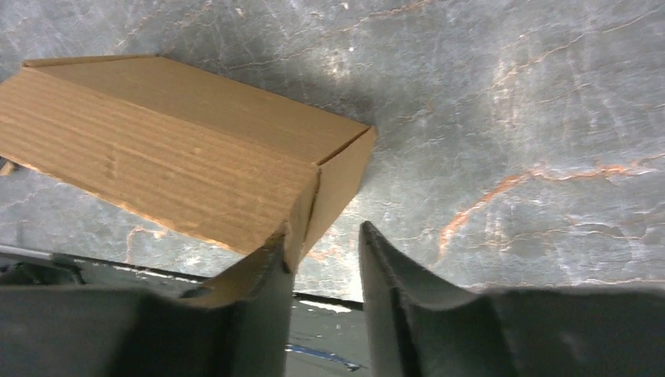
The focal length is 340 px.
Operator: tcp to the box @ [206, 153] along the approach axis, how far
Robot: About 3.1 centimetres, forward only.
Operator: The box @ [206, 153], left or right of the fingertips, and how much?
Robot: From here, 5.6 centimetres left.
